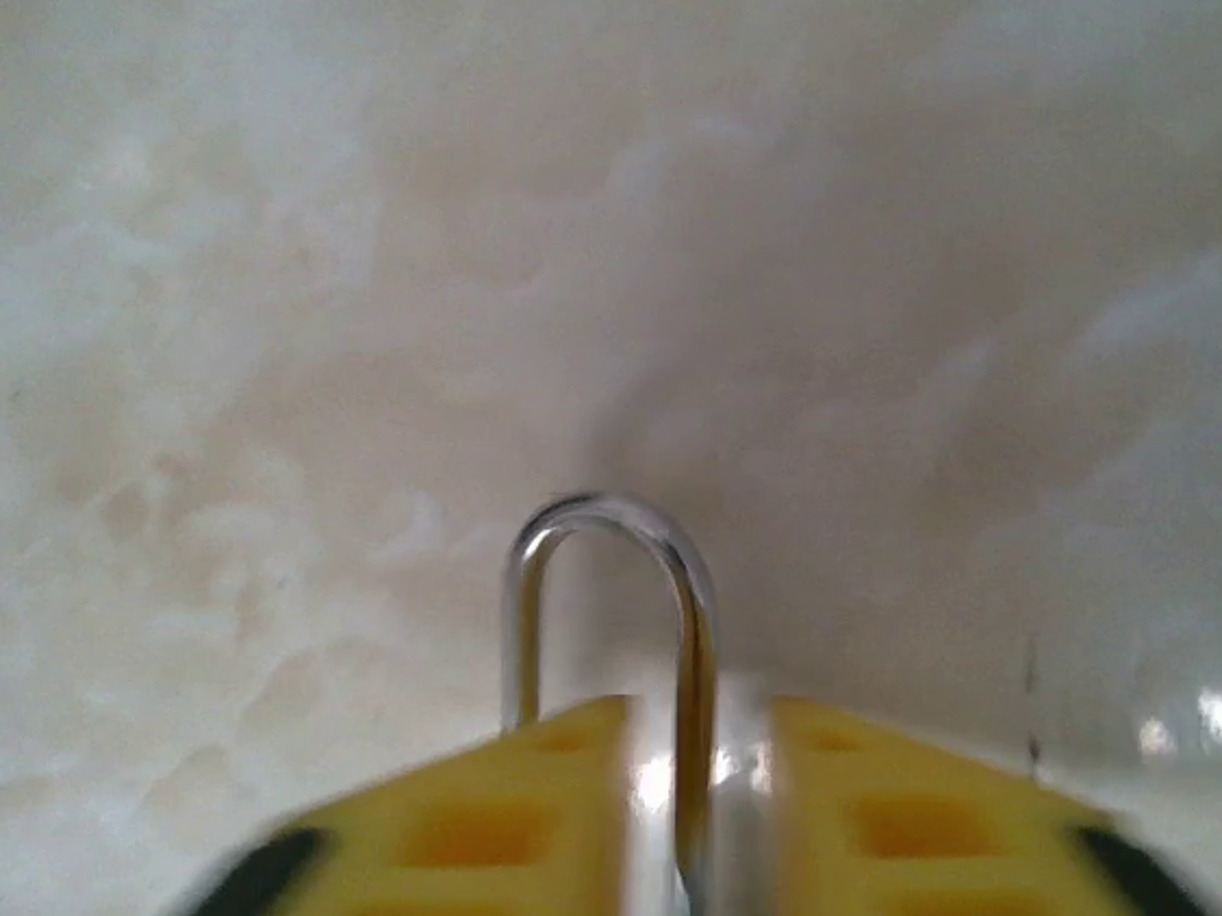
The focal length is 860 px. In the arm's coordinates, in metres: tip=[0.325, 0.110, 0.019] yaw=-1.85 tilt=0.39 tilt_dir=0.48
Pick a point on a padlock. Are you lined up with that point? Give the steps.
Padlock: at (615, 517)
Going straight down, the gripper lands at: (721, 698)
Offset right in the picture: about -0.013 m
Offset up in the picture: about 0.021 m
Picture right, in the arm's axes = (cos(yaw), sin(yaw)) = (cos(-1.85), sin(-1.85)) = (-0.276, -0.961)
Picture up, in the arm's axes = (-sin(yaw), cos(yaw)) = (0.961, -0.276)
Move = offset right * picture right + offset up * picture up = -0.013 * (-0.276, -0.961) + 0.021 * (0.961, -0.276) = (0.024, 0.007) m
New position = tip + move = (0.325, 0.110) + (0.024, 0.007) = (0.349, 0.117) m
Length of the move = sqrt(0.024^2 + 0.007^2) = 0.025 m
Lined up (within 0.02 m)? 0.025 >= 0.02, so no
